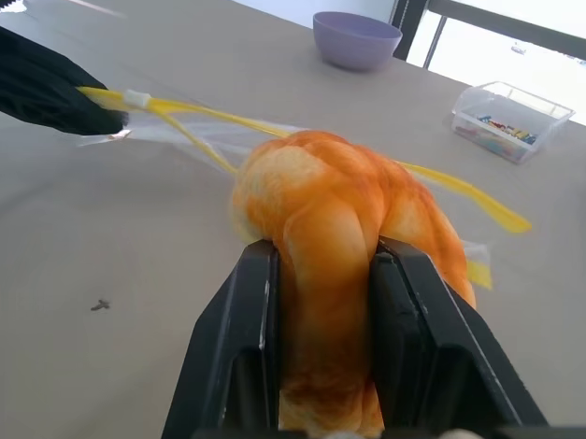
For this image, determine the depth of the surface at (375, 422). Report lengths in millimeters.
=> That's 81 mm.
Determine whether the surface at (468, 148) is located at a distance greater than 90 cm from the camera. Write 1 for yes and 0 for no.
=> 0
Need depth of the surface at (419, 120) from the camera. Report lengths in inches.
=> Estimated at 17.7 in.
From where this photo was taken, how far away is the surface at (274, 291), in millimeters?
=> Estimated at 68 mm.
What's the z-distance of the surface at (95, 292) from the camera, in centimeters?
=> That's 19.4 cm.
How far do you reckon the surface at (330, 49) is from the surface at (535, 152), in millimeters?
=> Best guess: 305 mm.
